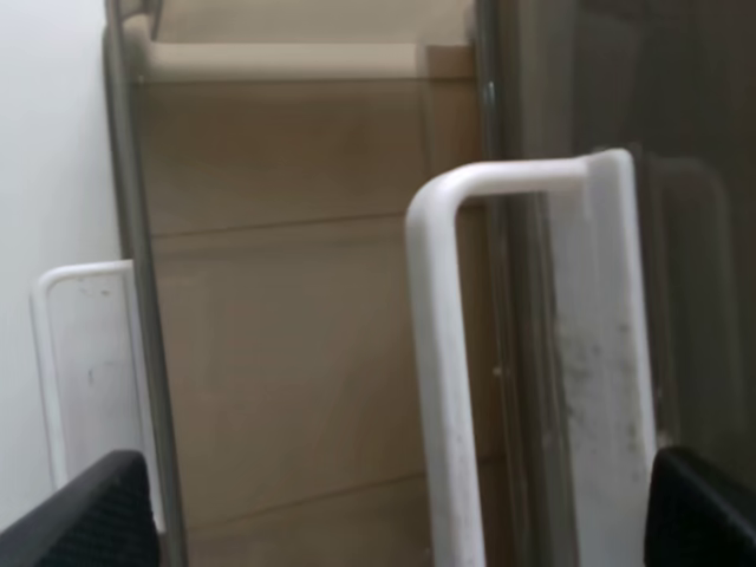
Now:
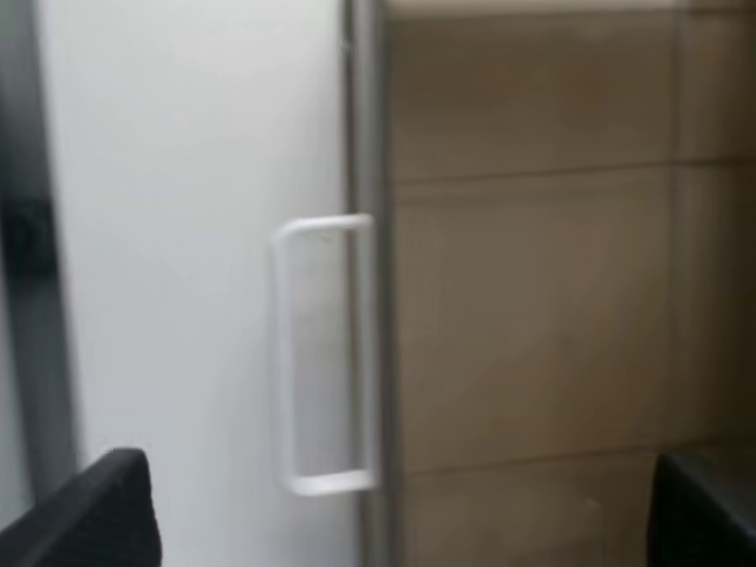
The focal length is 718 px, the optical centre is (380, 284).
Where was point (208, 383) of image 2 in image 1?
out of view
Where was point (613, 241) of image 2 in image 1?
[390, 280]
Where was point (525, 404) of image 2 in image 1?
[320, 441]
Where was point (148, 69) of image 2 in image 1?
out of view
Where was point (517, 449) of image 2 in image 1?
[317, 486]
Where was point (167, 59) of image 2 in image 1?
out of view
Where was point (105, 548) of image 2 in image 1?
on the gripper
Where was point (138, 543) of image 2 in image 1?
on the gripper
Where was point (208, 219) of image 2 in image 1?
out of view
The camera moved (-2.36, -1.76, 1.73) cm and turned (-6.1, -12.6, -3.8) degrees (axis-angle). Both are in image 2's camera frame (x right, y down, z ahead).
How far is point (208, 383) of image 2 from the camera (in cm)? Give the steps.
In image 1: out of view, so can't triangulate
Depth by eye ≈ 35.0 cm
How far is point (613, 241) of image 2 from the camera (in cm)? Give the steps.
In image 1: (390, 280)
Lens distortion: small
With the camera's turn undone = (390, 280) rotated by (6.1, 12.6, 3.8) degrees = (555, 208)
Disparity in x = 555 − 613 = -58 px
Pixels from centre = 555 − 380 = 175 px
Depth = (focal length × move right − pixels from centre × move ahead) / disparity = (718 × (-2.36) − 175 × 1.73) / (-58) = (-1694.48 − 302.75) / (-58) = -1997.23 / (-58) = 34.4 cm
